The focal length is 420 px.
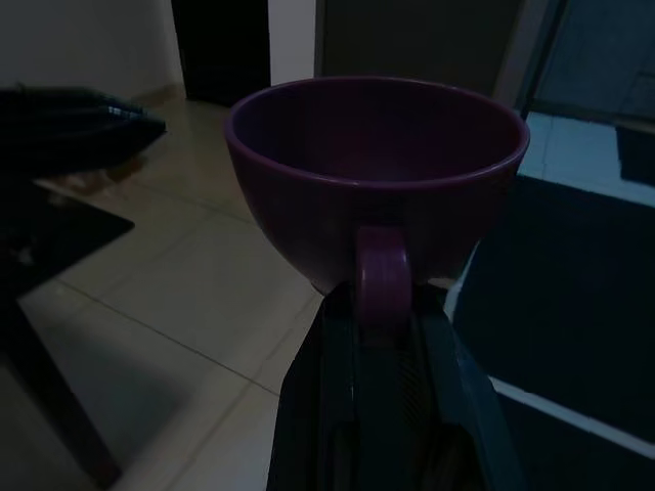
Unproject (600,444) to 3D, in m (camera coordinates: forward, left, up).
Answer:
(0.830, -0.551, -0.407)

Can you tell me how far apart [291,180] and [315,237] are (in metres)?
0.017

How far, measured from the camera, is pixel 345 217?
9.1 cm

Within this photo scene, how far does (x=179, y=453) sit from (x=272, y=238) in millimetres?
846

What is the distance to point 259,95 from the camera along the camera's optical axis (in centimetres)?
13.7

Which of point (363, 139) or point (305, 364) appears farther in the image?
point (363, 139)

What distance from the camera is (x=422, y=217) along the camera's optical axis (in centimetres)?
9.1

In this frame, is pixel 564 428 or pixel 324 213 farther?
pixel 564 428

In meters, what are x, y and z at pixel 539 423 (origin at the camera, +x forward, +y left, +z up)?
(0.862, -0.447, -0.380)

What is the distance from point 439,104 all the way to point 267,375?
0.884m

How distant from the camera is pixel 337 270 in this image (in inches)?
4.21

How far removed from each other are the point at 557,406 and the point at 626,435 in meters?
0.130

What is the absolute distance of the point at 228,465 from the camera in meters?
0.788

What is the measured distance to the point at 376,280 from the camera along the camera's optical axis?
0.080 meters

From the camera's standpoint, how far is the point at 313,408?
67mm

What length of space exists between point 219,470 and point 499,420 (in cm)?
85.3

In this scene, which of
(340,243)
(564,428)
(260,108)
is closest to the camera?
(340,243)

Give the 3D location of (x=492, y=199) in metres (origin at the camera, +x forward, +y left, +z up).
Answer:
(0.098, -0.040, 0.010)

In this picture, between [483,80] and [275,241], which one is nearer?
[275,241]

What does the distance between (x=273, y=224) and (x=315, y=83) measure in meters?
0.070

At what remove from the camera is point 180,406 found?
878 mm

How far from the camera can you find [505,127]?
122 mm

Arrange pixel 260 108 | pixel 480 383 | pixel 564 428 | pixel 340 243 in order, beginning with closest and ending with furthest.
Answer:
pixel 480 383, pixel 340 243, pixel 260 108, pixel 564 428
